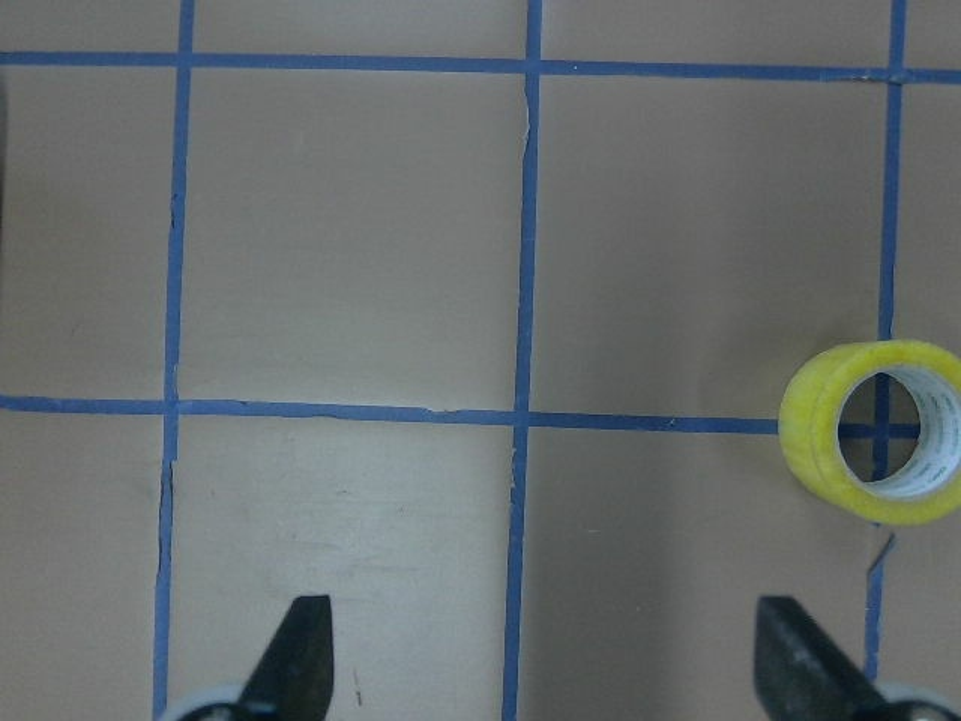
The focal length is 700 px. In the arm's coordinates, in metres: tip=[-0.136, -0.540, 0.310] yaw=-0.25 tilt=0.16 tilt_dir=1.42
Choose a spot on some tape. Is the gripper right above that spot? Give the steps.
Tape: pixel (922, 491)
Spot straight below the gripper: (515, 470)
Offset right in the image ≈ 0.247 m
Offset up in the image ≈ -0.012 m
Image right, in the arm's axes = (cos(yaw), sin(yaw)) = (cos(-0.25), sin(-0.25)) = (0.969, -0.247)
Image up, in the arm's axes = (-sin(yaw), cos(yaw)) = (0.247, 0.969)
Move = offset right × image right + offset up × image up = 0.247 × (0.969, -0.247) + (-0.012) × (0.247, 0.969) = (0.236, -0.073) m
Target = tip + move = (-0.136, -0.540) + (0.236, -0.073) = (0.100, -0.613) m
Length of the move = √(0.236² + (-0.073)²) = 0.247 m
Lined up (within 0.02 m)? 0.247 ≥ 0.02, so no
